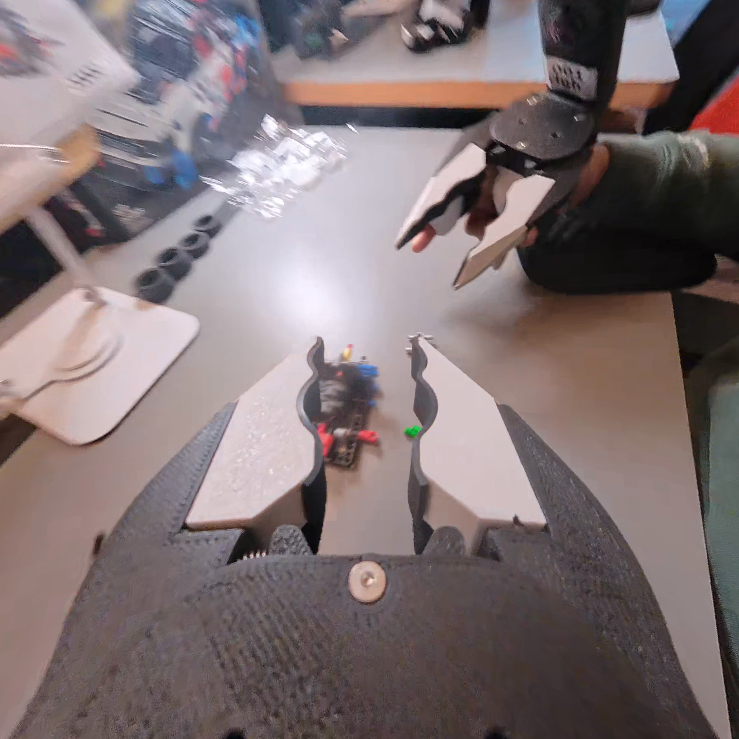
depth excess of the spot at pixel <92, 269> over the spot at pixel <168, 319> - 0.077 meters
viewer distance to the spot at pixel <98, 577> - 0.054 meters
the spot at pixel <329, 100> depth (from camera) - 0.592 meters
